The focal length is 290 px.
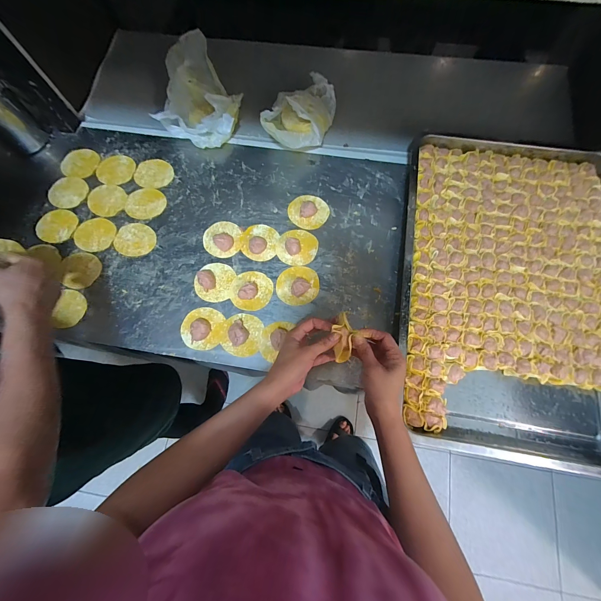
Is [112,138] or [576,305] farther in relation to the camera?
[112,138]

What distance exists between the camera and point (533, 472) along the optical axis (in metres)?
1.120

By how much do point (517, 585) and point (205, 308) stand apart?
4.834 ft

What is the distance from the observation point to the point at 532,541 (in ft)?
3.469

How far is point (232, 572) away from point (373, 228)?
0.545m

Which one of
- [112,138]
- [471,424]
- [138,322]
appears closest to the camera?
[471,424]

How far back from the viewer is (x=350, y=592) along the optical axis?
0.169 meters

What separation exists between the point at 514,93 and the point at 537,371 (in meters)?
0.619

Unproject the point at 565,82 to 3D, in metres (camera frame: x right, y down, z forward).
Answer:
(0.581, -0.477, 0.624)

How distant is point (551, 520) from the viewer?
1.071 metres

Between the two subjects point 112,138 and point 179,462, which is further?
point 112,138

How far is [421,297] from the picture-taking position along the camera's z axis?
502mm

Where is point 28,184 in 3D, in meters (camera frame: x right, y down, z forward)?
(-0.638, -0.273, 0.669)

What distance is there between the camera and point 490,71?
0.638 m

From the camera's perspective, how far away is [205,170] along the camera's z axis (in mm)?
627

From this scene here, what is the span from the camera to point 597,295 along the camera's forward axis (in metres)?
0.491

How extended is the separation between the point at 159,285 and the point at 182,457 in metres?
0.346

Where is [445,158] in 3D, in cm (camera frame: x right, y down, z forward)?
(29.3, -28.7, 57.6)

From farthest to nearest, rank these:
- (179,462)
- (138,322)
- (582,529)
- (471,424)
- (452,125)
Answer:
(582,529), (452,125), (138,322), (471,424), (179,462)

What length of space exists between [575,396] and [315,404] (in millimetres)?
916

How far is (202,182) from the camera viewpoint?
2.030 feet

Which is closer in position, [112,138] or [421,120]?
[112,138]

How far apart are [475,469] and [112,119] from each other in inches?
65.30
